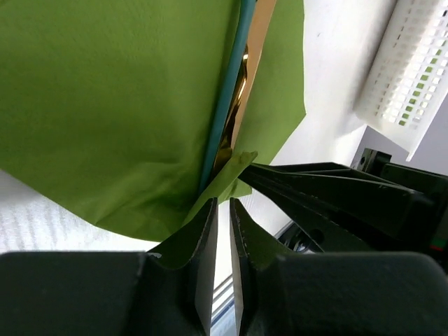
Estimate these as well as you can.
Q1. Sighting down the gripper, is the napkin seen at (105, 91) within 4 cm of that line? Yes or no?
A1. No

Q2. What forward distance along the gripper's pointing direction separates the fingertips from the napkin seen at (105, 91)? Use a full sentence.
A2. The along-axis distance from the fingertips to the napkin seen at (105, 91) works out to 0.4 in.

